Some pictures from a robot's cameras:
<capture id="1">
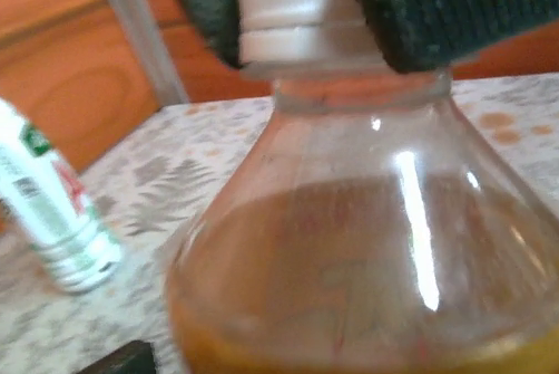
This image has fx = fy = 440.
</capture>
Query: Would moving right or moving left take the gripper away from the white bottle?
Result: right
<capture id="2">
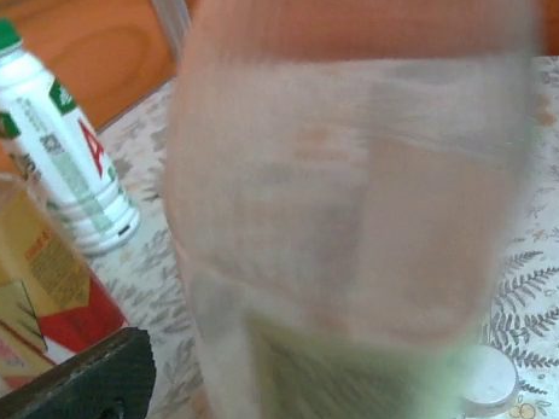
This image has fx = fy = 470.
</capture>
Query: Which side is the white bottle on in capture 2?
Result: left
